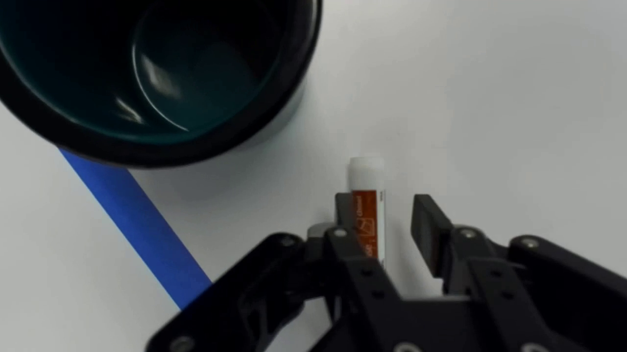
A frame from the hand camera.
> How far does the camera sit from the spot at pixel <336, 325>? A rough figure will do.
3 in.
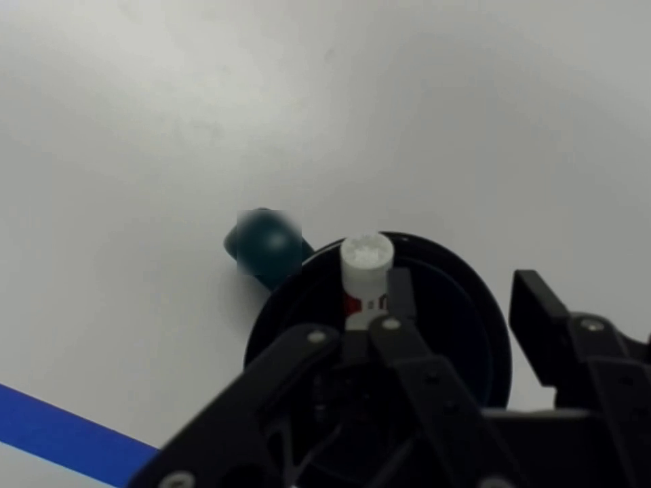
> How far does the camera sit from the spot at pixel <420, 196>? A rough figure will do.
11 in.
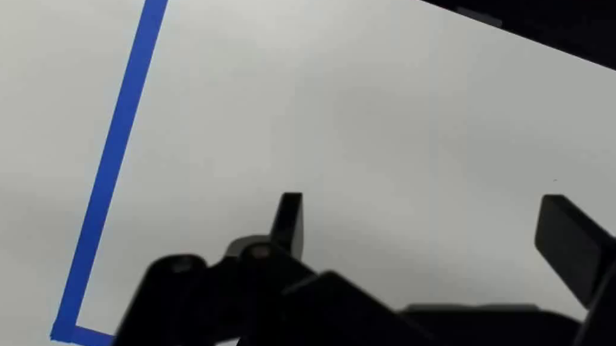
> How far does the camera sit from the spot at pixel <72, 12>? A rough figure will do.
20 in.
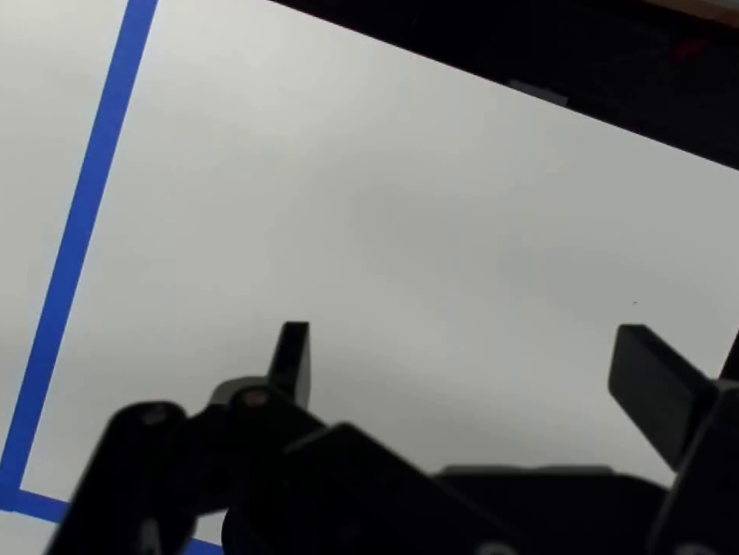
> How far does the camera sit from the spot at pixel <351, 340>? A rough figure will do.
21 in.
